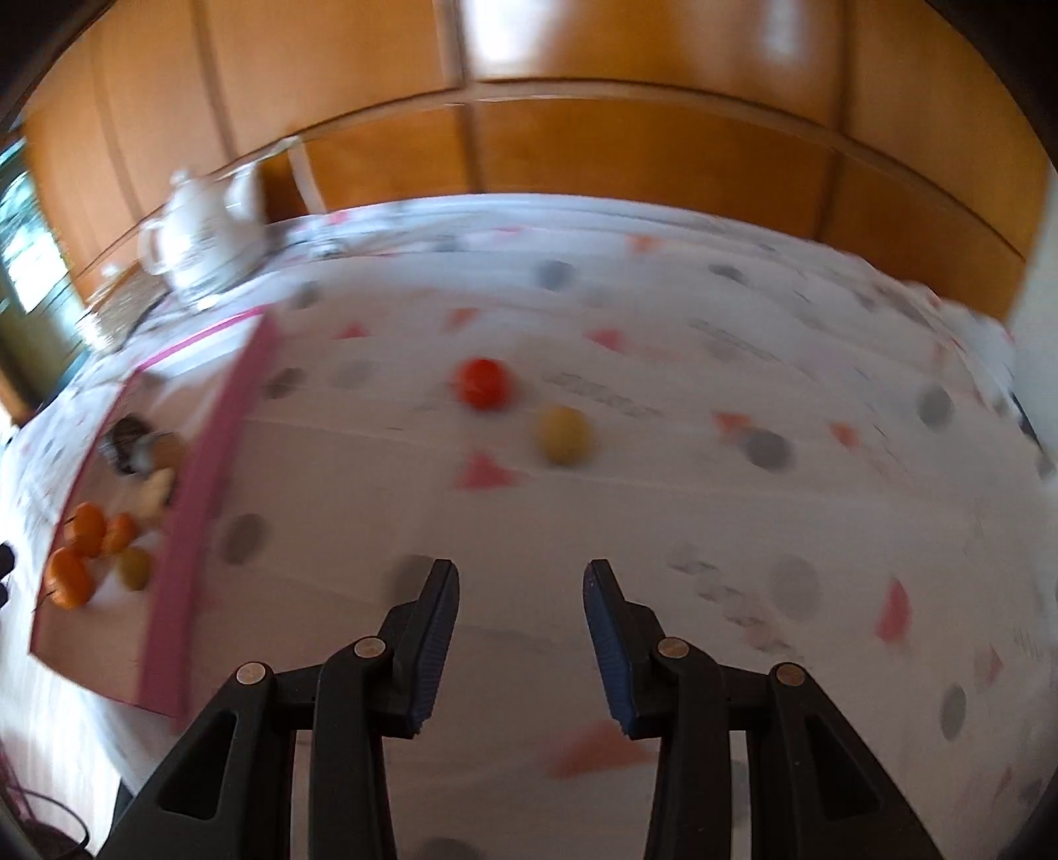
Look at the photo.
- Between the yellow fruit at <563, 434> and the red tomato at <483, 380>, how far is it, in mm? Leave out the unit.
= 54
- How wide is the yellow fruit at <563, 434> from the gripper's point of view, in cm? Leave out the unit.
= 2.6
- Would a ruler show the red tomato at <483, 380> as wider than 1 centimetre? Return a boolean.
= True
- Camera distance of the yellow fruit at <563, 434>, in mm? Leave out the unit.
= 183
